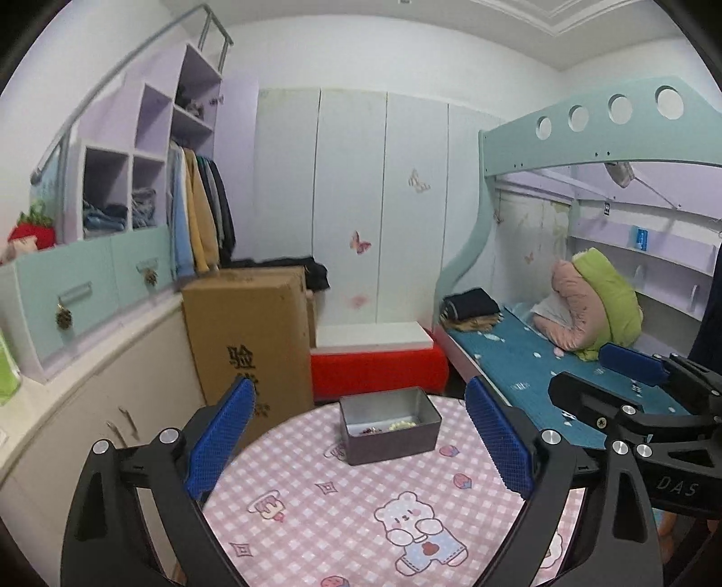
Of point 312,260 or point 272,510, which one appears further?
point 312,260

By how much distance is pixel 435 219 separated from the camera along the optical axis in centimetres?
165.7

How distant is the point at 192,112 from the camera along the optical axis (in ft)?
3.30

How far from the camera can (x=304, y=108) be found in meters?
1.36

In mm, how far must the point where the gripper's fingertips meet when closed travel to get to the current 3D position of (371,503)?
299

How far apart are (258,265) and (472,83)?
1892mm

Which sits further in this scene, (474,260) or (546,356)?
(474,260)

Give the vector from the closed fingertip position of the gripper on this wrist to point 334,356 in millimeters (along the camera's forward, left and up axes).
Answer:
(1324, 151, -245)

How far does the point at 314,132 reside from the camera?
141.7cm

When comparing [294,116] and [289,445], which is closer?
[289,445]

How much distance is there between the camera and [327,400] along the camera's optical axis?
4.984 feet

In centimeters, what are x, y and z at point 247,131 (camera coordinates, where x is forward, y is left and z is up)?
(130.0, 67.2, 99.5)

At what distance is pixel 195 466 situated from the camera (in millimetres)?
64

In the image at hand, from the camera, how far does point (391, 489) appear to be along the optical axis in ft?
1.10

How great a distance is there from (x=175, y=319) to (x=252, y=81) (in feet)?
4.69

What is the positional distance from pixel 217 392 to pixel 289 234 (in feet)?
3.23

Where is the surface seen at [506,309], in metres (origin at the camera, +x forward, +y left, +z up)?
(1.889, -1.066, -0.048)

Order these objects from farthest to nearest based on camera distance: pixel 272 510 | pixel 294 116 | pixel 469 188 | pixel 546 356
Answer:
pixel 469 188, pixel 294 116, pixel 546 356, pixel 272 510

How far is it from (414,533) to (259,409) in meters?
0.96

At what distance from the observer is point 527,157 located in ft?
3.58

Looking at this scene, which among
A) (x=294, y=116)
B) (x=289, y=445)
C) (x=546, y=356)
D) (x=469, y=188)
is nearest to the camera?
(x=289, y=445)

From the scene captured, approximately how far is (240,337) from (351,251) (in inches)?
36.06

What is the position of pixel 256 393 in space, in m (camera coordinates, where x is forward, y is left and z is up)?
(1.049, 0.437, -0.374)

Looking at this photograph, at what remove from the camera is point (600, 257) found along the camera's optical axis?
3.990ft

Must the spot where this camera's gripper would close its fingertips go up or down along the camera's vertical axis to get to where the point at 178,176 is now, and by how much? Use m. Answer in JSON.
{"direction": "up", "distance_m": 0.567}

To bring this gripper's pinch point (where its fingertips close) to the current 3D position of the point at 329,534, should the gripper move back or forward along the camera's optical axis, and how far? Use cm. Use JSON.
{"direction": "forward", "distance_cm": 12.9}

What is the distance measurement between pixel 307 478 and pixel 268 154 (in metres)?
1.63
